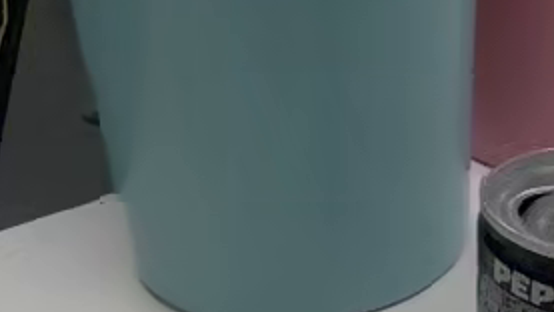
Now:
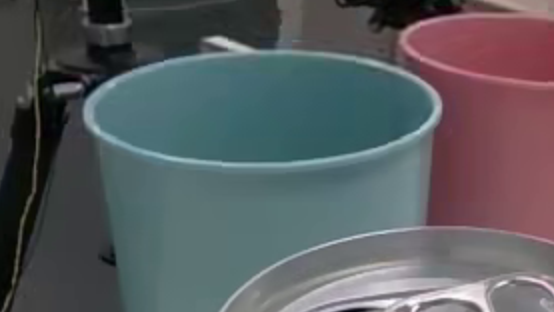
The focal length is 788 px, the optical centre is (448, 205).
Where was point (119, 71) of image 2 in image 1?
out of view
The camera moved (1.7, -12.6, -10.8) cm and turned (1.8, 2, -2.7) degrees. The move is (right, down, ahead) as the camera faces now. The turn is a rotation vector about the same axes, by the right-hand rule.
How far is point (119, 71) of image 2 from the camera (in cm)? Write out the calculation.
Match in image 1: out of view, so can't triangulate
Depth ≈ 72.6 cm
